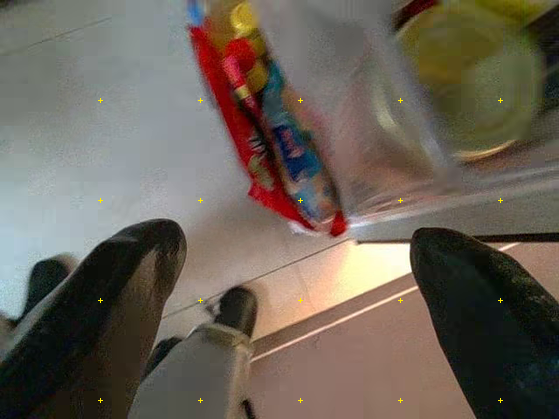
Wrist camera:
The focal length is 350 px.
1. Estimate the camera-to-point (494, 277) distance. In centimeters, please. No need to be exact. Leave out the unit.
7
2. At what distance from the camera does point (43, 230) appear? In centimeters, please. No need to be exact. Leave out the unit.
64
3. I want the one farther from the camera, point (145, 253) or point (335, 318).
point (335, 318)
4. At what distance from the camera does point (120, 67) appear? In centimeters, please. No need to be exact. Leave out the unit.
65
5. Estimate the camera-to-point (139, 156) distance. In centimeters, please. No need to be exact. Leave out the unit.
65
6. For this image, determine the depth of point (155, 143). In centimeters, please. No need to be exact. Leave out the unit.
65
